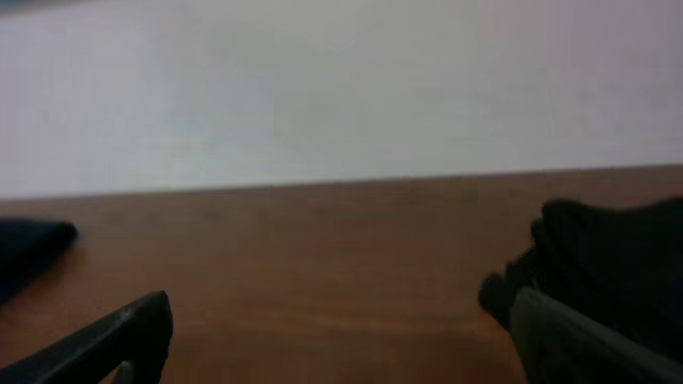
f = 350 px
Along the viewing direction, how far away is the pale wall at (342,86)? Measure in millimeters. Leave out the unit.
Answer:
555
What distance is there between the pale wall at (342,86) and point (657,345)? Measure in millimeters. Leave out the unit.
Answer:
471
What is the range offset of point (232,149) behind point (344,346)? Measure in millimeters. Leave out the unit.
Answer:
320
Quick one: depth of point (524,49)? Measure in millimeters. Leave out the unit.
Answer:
492
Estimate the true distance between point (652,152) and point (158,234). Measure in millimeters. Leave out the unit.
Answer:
776
